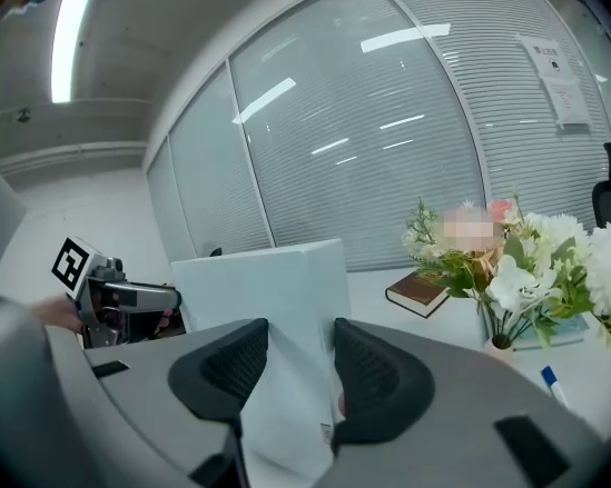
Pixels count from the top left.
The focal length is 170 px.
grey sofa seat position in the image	grey sofa seat not visible
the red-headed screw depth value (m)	not in view
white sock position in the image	not in view
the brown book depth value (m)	0.446
